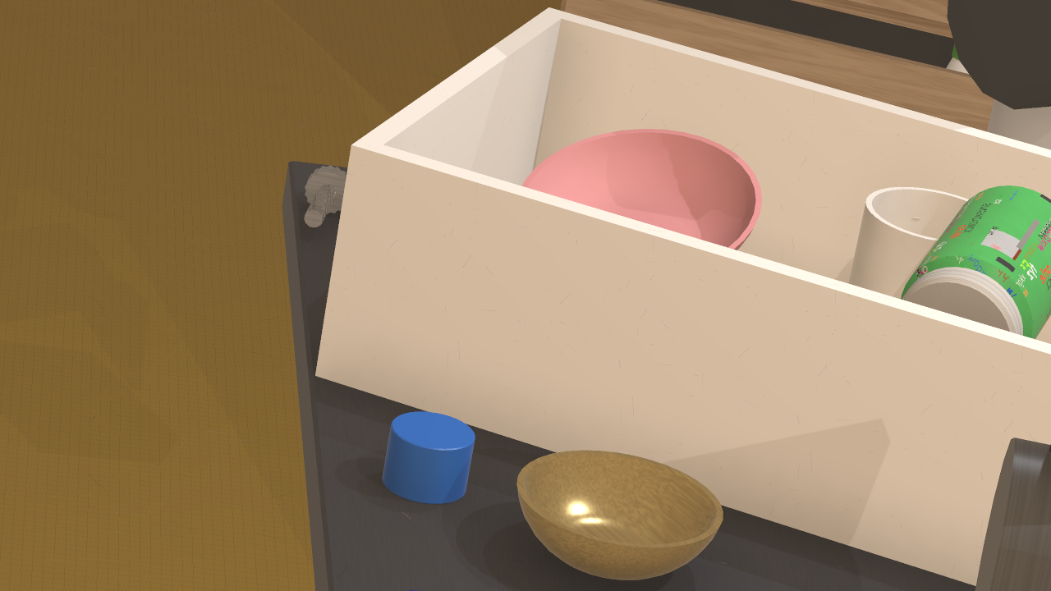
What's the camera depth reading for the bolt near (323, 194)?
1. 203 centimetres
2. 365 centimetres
1. 203 centimetres
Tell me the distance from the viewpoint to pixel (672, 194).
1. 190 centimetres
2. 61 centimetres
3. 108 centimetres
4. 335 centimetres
1. 190 centimetres
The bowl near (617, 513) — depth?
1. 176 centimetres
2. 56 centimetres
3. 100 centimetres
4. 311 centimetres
1. 176 centimetres
